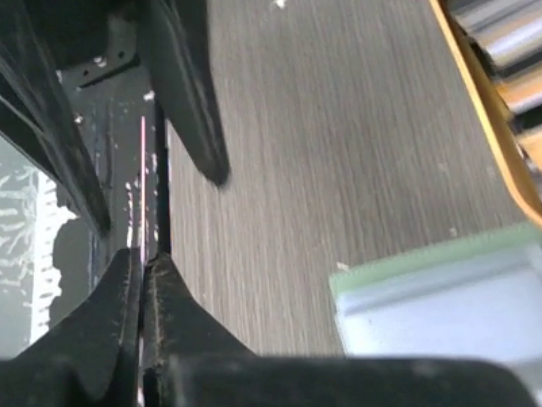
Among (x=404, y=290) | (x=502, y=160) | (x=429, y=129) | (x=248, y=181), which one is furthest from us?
(x=248, y=181)

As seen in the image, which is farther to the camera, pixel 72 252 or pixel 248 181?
pixel 72 252

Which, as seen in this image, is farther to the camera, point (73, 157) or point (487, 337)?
point (487, 337)

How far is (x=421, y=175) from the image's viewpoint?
32.6 cm

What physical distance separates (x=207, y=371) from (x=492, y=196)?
29.3 centimetres

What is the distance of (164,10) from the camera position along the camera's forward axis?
191 mm

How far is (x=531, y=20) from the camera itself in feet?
0.937

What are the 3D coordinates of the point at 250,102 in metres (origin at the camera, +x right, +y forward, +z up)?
(-0.015, 0.394, 0.068)

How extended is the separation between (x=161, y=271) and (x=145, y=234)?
11.26 inches

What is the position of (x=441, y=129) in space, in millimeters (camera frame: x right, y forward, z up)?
(86, 328, 39)

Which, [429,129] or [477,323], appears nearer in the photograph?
[477,323]

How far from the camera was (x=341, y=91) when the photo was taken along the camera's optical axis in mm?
363

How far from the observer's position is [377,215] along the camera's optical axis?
33.0 cm

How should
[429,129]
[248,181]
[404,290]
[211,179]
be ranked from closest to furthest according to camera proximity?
1. [211,179]
2. [404,290]
3. [429,129]
4. [248,181]

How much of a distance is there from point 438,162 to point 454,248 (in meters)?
0.049

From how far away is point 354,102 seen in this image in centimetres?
35.7

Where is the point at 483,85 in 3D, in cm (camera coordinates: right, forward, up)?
(9.5, 29.3, 5.5)

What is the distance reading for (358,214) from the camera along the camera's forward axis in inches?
13.20

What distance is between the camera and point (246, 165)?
0.381m

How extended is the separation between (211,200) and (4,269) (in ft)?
0.678

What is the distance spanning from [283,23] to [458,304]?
0.217m

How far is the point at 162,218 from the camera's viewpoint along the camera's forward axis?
15.82 inches

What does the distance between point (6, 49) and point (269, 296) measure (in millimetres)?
222
